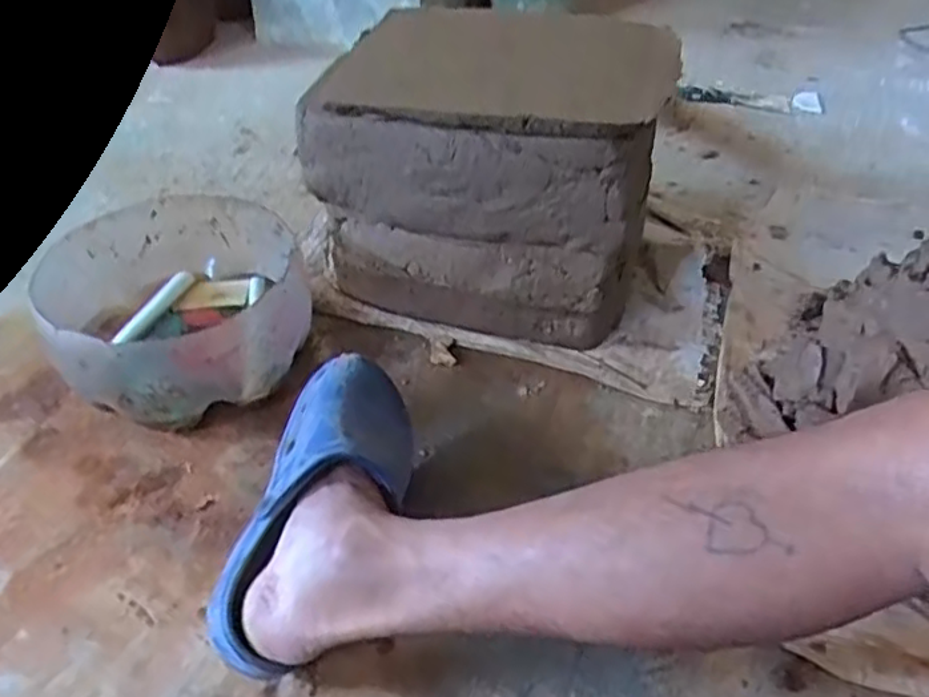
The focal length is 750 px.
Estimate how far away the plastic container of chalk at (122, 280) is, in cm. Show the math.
Edges: (32, 310), (311, 310)
Actual size ≈ 27.3 cm
Apparent size = 311 − 32 = 279 px
Distance from the camera = focal length × actual size ÷ apparent size = 750 × 27.3 ÷ 279 = 73.4 cm
